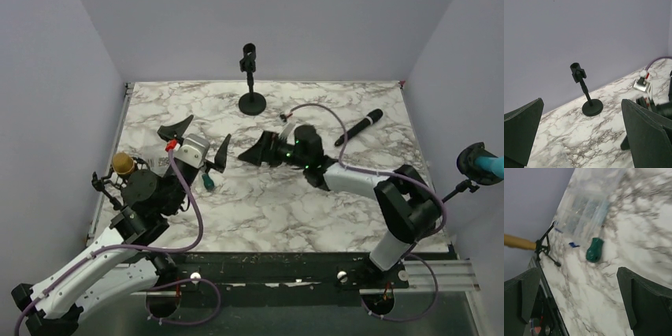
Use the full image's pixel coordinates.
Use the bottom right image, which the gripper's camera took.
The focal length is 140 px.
Operator: Estimate the straight-line distance from the gripper tips to the small tripod at (544,249).
Robot: Roughly 0.418 m.
